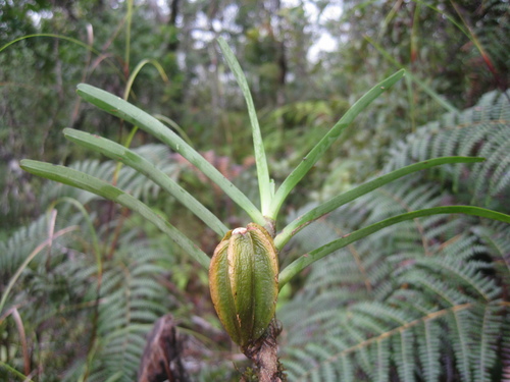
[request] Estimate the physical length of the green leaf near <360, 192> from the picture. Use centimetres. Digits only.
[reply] 9.5
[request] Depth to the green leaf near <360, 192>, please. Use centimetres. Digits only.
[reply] 19.1
